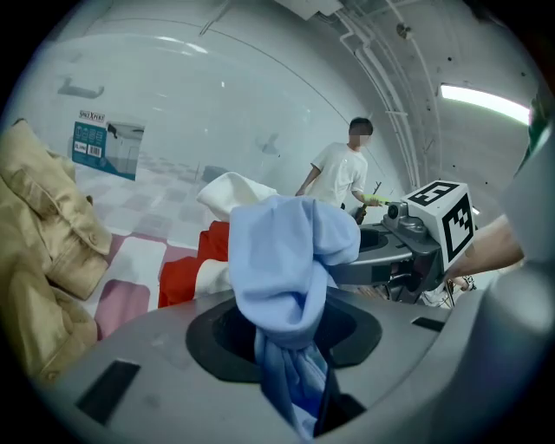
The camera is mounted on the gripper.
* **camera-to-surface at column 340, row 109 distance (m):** 1.50
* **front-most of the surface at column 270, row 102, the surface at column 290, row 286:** surface at column 290, row 286
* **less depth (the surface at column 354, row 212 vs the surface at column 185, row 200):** surface at column 185, row 200
